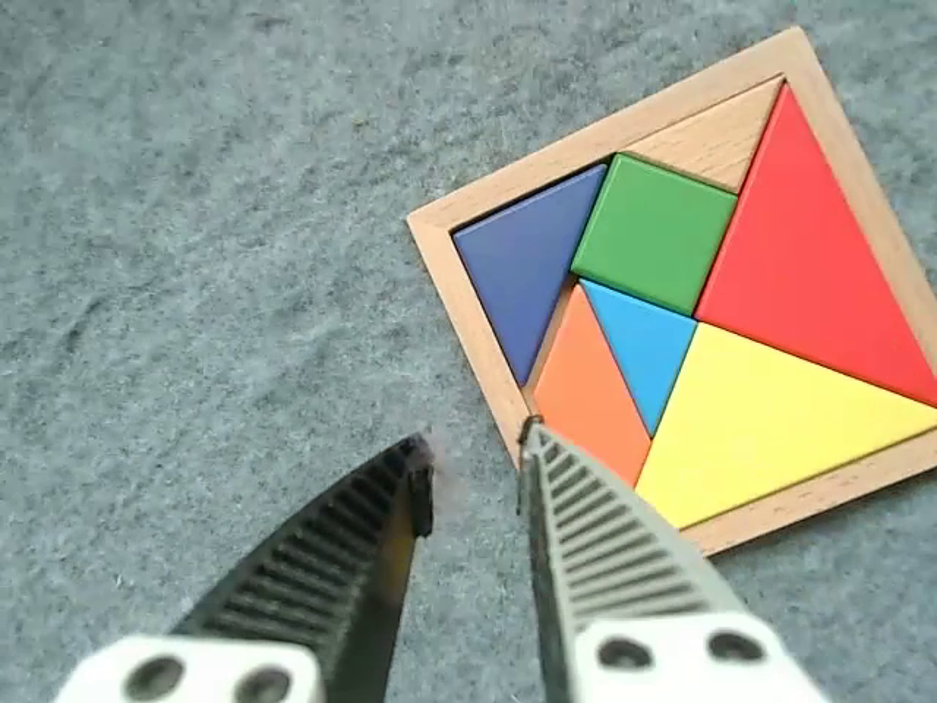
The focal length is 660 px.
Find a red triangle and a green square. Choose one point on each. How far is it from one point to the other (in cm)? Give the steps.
Red triangle: at (798, 284), depth ~ 17.8 cm
Green square: at (659, 223), depth ~ 18.2 cm
Gap in the image plane ~ 4.0 cm
Depth gap = 18.2 - 17.8 = 0.4 cm
Distance = sqrt(gap in the image plane**2 + depth gap**2) = sqrt(4.0**2 + 0.4**2) = 4.0 cm
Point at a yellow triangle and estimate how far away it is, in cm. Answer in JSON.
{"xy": [756, 421], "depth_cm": 17.8}
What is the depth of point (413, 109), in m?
0.202
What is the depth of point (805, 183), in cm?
17.8
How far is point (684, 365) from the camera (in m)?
0.181
